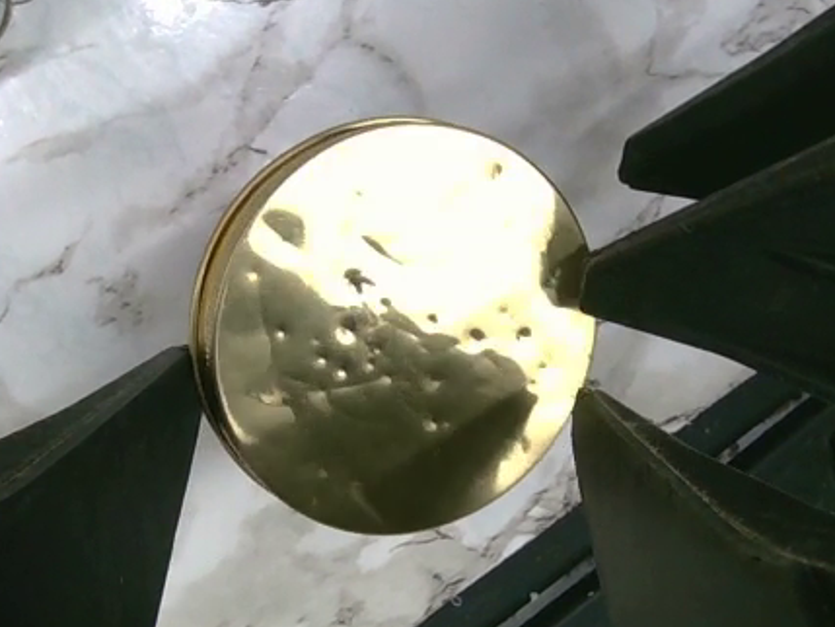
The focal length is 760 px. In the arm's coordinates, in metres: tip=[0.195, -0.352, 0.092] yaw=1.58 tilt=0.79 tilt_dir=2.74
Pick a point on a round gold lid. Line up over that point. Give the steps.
Round gold lid: pixel (392, 359)
Going straight down, the gripper lands at: (379, 411)
Offset right in the image: about 0.001 m
Offset up in the image: about 0.011 m
Image right, in the arm's axes = (cos(yaw), sin(yaw)) = (cos(1.58), sin(1.58)) = (-0.009, 1.000)
Image up, in the arm's axes = (-sin(yaw), cos(yaw)) = (-1.000, -0.009)
Move = offset right * image right + offset up * image up = 0.001 * (-0.009, 1.000) + 0.011 * (-1.000, -0.009) = (-0.011, 0.001) m
Target = tip + move = (0.195, -0.352) + (-0.011, 0.001) = (0.184, -0.351) m
Distance to move = sqrt((-0.011)^2 + 0.001^2) = 0.011 m
Lined up before moving (within 0.02 m)? 0.011 < 0.02, so yes
